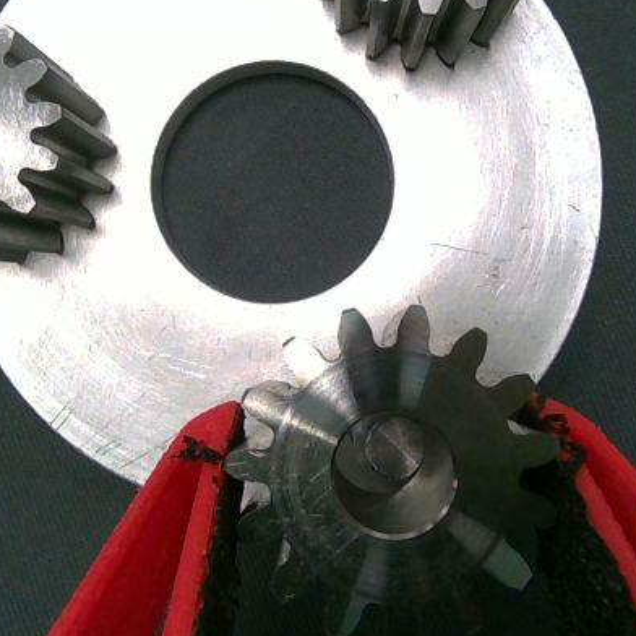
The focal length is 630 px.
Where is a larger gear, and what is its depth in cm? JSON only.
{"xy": [391, 466], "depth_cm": 7.9}
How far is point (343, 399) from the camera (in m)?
0.08
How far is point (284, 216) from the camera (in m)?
0.14
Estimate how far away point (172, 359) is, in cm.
13.3
